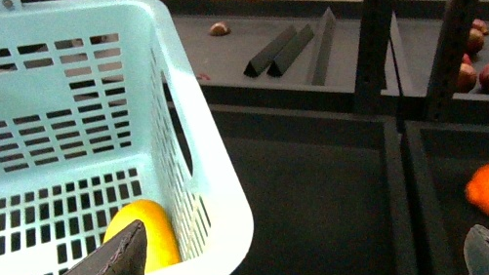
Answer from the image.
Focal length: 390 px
Operator: How far in front of the end effector tip, along its axis, is the basket at pixel [206, 194]?
a. 12.1 cm b. 6.0 cm
Robot: a. 12.1 cm
Operator: Relative to the gripper, how far over to the left or right is the basket at pixel [206, 194]?
a. 5.0 cm left b. 5.0 cm right
Robot: a. 5.0 cm left
